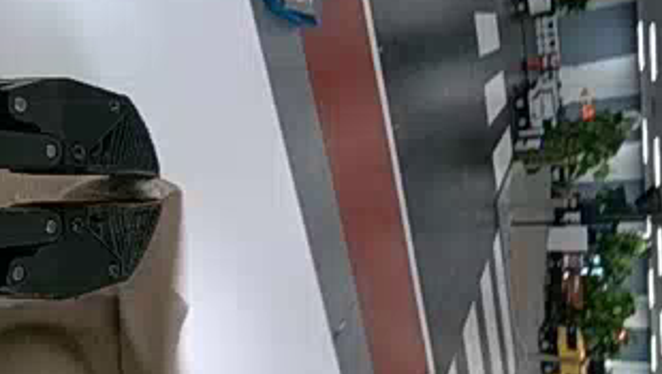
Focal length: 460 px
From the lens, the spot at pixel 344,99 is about 251 cm away.
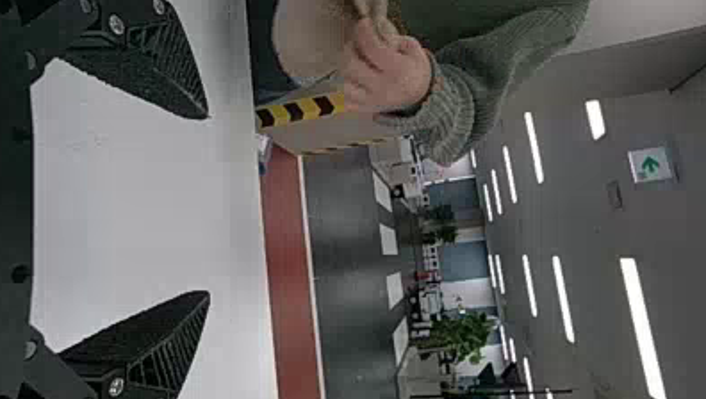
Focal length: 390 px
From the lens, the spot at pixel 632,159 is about 266 cm away.
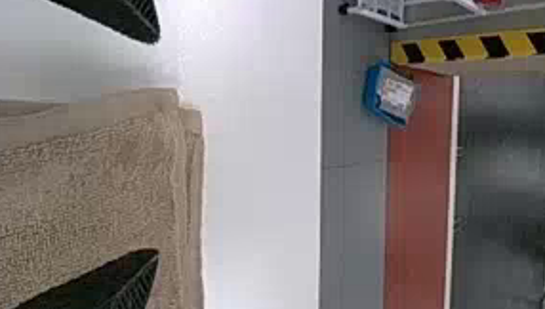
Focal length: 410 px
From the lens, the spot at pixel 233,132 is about 30 cm away.
